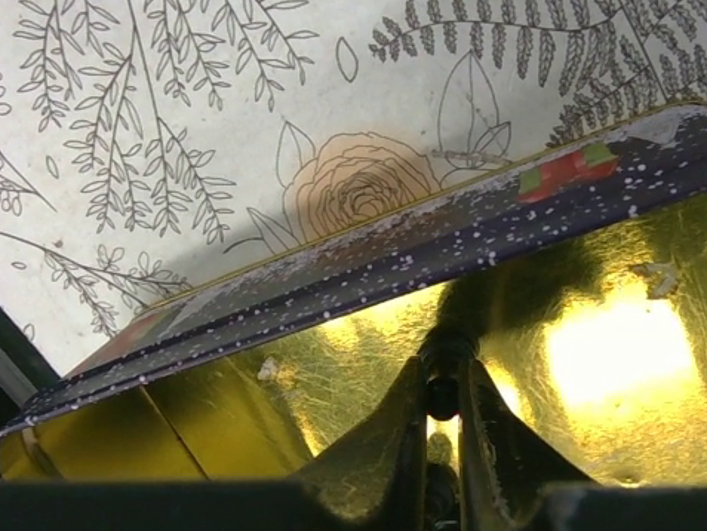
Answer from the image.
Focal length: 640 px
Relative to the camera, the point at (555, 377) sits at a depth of 16 cm.
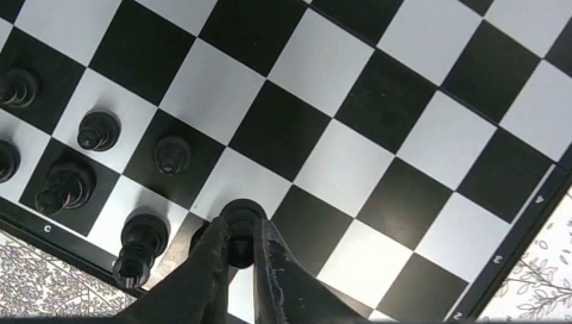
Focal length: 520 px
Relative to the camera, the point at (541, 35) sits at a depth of 22 cm.
